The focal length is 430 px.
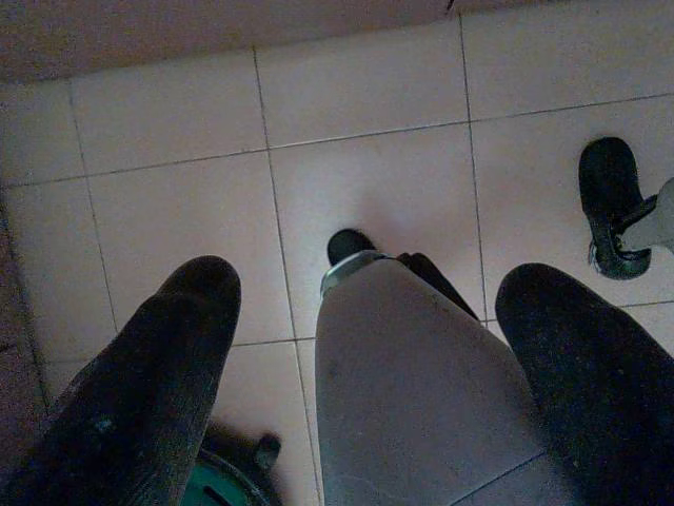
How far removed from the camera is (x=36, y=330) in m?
0.644

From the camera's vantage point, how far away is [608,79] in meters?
0.543

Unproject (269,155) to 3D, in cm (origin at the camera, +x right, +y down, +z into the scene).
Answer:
(-9.8, -13.1, 58.6)

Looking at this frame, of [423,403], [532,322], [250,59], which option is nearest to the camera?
[532,322]

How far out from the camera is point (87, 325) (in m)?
0.639

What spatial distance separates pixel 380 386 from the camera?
123 mm

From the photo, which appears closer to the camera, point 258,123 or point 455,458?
point 455,458

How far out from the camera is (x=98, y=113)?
0.589 metres

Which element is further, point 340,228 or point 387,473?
point 340,228

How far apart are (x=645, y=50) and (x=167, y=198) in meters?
0.660

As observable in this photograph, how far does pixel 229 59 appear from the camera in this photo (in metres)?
0.565

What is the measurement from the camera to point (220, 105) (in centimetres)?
57.7

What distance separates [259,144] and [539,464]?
0.553 m

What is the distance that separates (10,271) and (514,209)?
0.728m

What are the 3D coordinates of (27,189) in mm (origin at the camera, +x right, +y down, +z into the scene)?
(-455, -89, 614)

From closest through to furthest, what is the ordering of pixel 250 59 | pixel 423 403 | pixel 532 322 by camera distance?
pixel 532 322 → pixel 423 403 → pixel 250 59

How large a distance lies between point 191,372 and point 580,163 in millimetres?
613

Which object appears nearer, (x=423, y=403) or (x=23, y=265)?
(x=423, y=403)

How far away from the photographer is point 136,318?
2.83 inches

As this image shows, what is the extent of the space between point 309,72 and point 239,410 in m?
0.498

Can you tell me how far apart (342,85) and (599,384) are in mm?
551

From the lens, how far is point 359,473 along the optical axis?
4.11 inches

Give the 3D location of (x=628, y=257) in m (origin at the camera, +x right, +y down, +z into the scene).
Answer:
(0.361, 0.009, 0.528)
